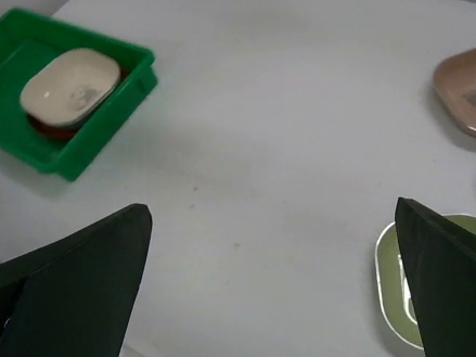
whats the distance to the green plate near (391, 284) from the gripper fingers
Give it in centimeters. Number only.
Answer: 37.3
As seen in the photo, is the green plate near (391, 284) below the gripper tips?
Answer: yes
